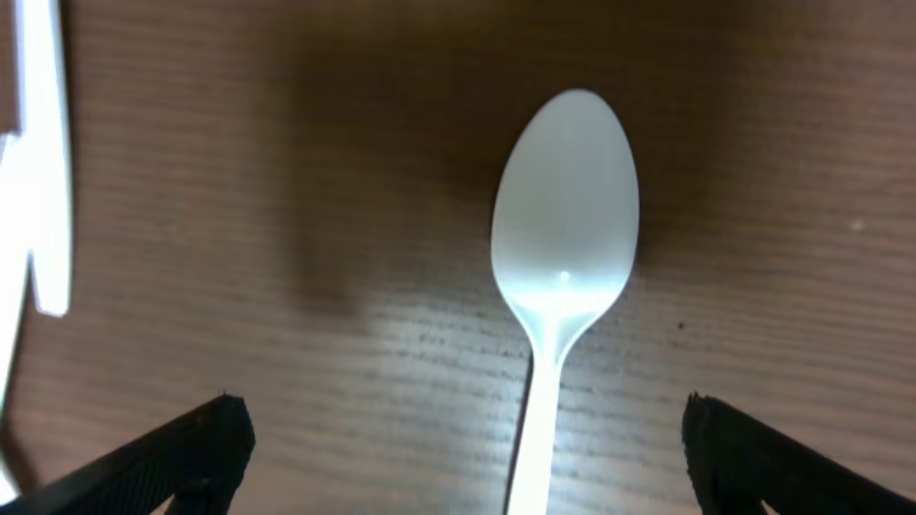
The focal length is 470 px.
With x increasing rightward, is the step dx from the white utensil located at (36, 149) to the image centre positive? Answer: Yes.
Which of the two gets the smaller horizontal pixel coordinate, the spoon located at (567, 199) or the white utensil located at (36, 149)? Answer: The white utensil.
